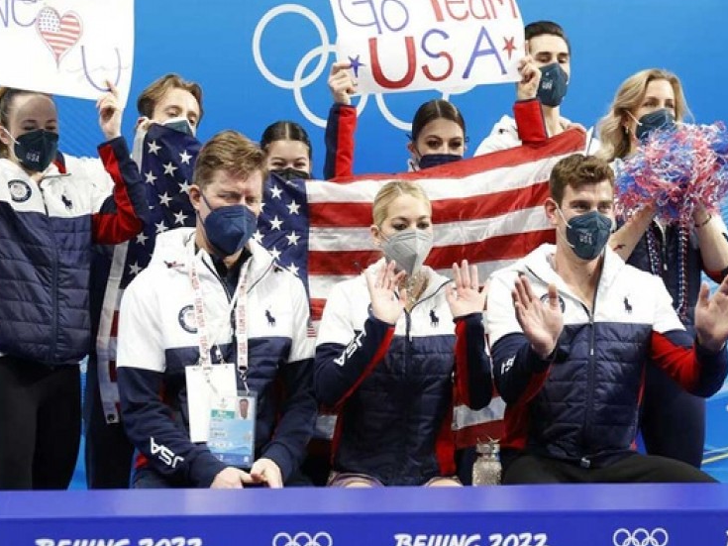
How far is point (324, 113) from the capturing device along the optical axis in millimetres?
6523

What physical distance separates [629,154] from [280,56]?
222 centimetres

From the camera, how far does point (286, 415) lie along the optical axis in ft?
14.3

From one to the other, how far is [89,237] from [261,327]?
88 centimetres

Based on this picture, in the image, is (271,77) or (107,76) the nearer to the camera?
(107,76)

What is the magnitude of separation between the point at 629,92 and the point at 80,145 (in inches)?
114

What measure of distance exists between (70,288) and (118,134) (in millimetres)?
609

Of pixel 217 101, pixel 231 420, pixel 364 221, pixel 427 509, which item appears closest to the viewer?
pixel 427 509

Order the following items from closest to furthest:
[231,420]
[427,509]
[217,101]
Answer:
[427,509] < [231,420] < [217,101]

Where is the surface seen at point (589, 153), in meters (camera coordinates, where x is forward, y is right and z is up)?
(5.24, 0.96, 0.51)

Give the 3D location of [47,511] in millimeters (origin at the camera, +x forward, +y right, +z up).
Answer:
(2724, -695, -523)

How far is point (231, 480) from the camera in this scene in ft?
12.9

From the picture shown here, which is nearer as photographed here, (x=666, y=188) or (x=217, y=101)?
(x=666, y=188)

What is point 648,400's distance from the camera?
15.6 feet

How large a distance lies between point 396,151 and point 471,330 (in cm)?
248

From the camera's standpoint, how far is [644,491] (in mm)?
3103

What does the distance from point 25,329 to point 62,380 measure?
0.84ft

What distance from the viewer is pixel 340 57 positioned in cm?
499

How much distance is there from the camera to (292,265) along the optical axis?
503 centimetres

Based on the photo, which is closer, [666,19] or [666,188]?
[666,188]

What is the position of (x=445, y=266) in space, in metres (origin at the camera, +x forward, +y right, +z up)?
(5.09, 0.33, 0.03)

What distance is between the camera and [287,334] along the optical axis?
4389 millimetres

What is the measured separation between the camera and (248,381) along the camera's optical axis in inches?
168
